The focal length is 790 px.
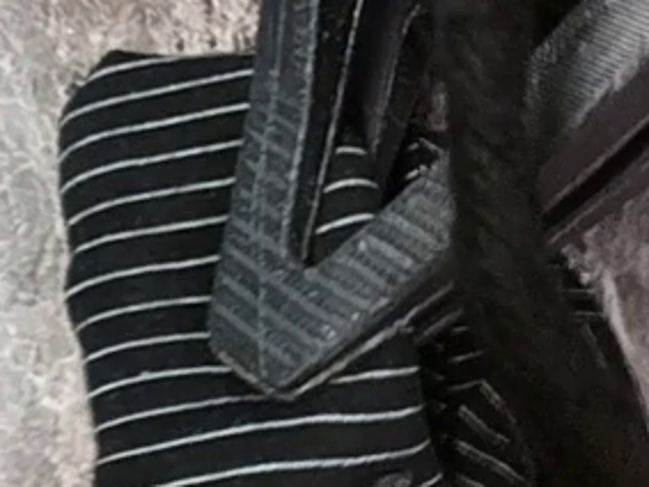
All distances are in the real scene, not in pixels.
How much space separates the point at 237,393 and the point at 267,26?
0.05m

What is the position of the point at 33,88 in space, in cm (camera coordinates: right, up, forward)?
(-5.7, 3.0, 14.4)

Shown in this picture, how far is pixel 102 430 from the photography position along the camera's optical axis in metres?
0.10

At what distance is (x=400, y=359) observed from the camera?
100 mm

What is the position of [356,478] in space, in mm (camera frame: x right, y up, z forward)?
(5, -29, 96)

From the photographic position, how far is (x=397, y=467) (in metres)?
0.10

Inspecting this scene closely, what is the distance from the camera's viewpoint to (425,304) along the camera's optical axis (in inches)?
3.79

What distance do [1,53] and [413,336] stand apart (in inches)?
3.92

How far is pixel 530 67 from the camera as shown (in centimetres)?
7.8

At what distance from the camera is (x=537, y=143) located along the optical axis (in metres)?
0.08

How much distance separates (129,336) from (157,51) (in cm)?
6.9

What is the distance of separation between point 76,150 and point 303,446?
2.06 inches

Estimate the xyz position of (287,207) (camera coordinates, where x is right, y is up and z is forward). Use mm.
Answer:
(-4, 4, 95)

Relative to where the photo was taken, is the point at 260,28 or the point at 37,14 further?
the point at 37,14

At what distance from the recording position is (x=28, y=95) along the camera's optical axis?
0.14 metres

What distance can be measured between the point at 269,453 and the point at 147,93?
0.172ft

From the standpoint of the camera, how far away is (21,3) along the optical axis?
14.6cm

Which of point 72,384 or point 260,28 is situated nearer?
point 260,28

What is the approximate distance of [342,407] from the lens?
0.10 metres
